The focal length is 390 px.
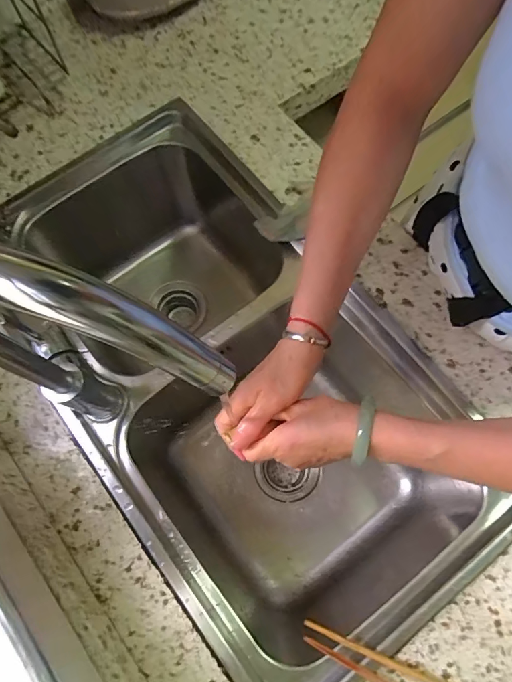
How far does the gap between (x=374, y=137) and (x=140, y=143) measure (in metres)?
0.425

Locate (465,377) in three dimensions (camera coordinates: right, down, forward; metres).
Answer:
(0.258, 0.048, 0.488)

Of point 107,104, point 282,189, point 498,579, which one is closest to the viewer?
point 498,579

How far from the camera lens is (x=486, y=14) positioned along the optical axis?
0.913 feet

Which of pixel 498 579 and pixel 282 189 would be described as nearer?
pixel 498 579

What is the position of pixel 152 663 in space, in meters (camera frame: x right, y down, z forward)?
(-0.108, 0.339, 0.371)

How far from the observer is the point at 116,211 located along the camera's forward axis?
67.4 cm

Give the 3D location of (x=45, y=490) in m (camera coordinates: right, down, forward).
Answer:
(-0.247, 0.177, 0.437)

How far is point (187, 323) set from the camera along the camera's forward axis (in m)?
0.828

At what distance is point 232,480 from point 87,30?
0.766 m

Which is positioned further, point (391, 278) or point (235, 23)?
point (235, 23)

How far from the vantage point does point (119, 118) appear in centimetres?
65.1

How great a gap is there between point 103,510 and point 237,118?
58.7cm

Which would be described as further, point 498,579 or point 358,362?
point 358,362

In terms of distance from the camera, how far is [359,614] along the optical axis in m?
0.510

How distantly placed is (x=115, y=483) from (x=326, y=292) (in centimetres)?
31.0

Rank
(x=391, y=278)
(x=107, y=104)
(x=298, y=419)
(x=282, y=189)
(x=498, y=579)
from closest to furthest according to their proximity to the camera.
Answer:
1. (x=298, y=419)
2. (x=498, y=579)
3. (x=391, y=278)
4. (x=282, y=189)
5. (x=107, y=104)

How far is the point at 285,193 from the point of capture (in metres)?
0.592

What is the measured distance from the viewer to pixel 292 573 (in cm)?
56.9

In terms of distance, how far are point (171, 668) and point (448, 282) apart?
1.687 ft

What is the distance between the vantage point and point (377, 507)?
23.79 inches

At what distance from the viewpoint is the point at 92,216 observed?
0.651m

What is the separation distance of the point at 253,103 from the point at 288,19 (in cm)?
18.9
